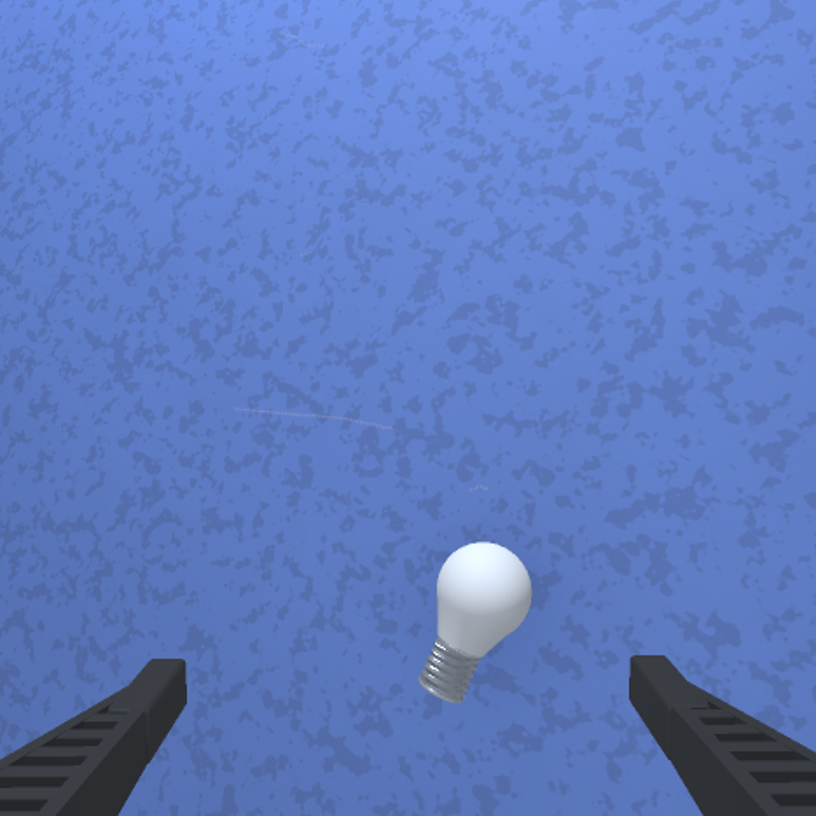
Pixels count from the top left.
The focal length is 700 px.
1. In gripper coordinates, how is the bulb at (474, 614) offset from the fingertips, in mm?
18 mm to the right, then 5 mm up, then 27 mm forward.
2. how far r the fingers from pixel (313, 257)
A. 154 mm B. 282 mm
A
